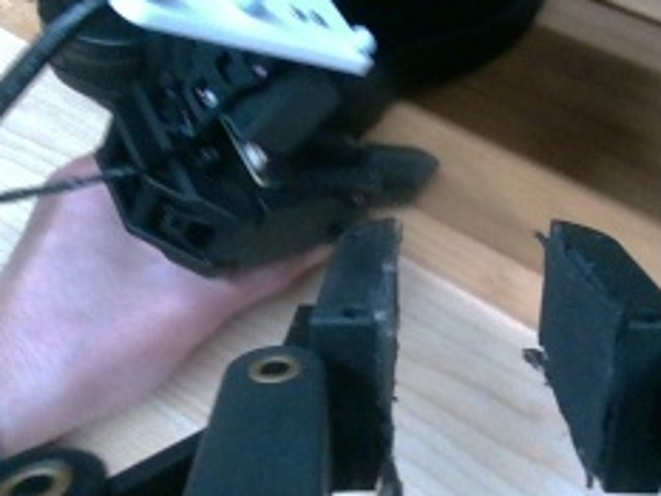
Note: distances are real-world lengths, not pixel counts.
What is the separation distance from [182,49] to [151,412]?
0.470 feet

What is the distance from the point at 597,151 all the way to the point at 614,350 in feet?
0.815

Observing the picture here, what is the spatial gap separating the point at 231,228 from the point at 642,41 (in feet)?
0.885

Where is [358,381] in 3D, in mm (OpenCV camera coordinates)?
(4, 17, 78)

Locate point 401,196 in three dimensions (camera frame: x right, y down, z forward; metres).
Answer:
(0.034, -0.024, 0.290)

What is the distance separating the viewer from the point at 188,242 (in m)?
0.196

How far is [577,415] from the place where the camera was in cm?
8.7

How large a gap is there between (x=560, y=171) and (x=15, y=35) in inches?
12.91

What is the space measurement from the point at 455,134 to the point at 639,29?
13.3cm

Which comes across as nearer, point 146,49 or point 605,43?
point 146,49

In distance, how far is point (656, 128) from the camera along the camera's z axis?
0.296m

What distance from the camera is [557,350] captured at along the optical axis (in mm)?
99

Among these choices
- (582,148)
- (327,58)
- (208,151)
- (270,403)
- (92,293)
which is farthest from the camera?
(582,148)

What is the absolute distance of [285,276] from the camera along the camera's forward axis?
240 millimetres

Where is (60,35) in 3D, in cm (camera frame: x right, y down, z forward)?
(-7.5, -6.0, 18.4)

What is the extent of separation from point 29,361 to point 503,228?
19.3 cm

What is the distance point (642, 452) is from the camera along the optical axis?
0.077m

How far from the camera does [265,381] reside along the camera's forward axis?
0.234 ft

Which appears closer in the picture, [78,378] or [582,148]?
[78,378]

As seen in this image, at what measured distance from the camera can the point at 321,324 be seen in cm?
7.7

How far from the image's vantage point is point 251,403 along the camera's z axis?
2.64 inches

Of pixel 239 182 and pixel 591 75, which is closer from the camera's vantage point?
pixel 239 182

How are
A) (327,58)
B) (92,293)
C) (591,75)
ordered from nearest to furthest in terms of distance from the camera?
(327,58)
(92,293)
(591,75)
